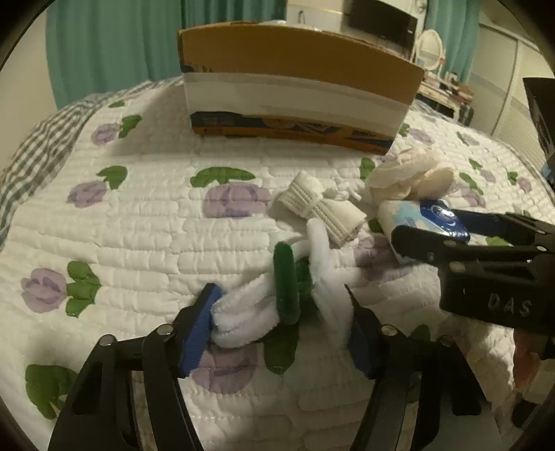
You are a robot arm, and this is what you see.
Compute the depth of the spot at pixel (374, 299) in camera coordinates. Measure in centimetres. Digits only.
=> 11.6
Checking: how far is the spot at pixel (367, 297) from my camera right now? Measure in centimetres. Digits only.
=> 11.7
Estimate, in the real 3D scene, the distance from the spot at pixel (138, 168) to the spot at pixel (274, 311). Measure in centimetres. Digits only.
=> 16.4
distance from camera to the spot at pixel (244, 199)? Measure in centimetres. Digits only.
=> 15.0
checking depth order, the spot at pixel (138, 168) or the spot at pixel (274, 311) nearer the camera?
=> spot at pixel (274, 311)
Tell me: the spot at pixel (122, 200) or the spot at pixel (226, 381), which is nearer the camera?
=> spot at pixel (226, 381)
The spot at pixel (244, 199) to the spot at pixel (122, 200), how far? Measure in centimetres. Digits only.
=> 9.6
